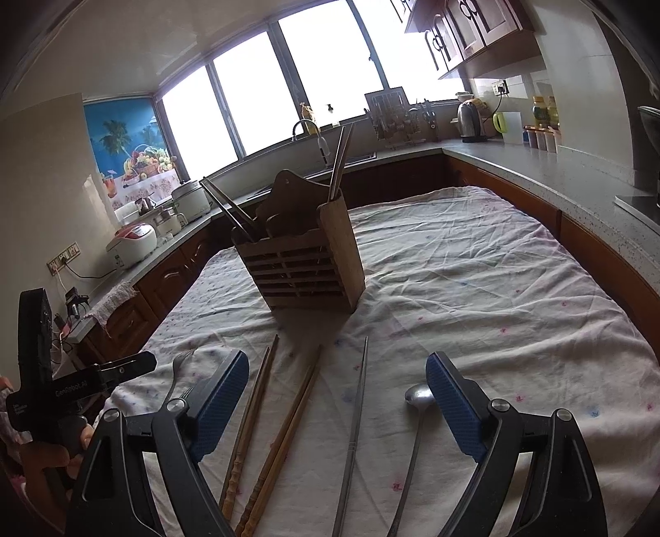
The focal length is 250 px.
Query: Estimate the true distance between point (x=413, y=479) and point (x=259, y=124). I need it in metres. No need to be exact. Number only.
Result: 2.33
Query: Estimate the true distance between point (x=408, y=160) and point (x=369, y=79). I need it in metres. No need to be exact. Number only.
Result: 1.00
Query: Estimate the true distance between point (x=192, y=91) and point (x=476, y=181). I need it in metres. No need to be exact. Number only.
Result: 2.48
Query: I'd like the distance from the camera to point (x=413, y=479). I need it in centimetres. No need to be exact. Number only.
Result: 14
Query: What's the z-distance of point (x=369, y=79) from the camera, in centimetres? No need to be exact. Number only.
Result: 147
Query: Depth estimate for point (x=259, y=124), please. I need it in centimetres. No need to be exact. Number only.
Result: 179
